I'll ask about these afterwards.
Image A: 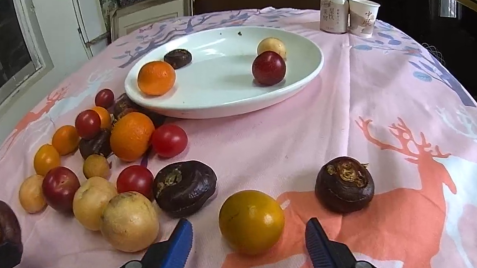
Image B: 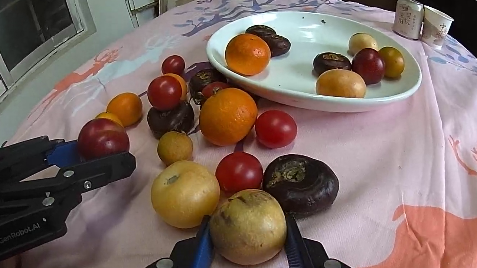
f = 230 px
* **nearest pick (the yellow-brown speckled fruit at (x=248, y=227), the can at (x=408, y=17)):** the yellow-brown speckled fruit
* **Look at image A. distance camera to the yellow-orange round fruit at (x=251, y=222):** 11.7 cm
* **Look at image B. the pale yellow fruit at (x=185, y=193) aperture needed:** 4.0 cm
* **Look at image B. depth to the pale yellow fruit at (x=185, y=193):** 11.9 cm
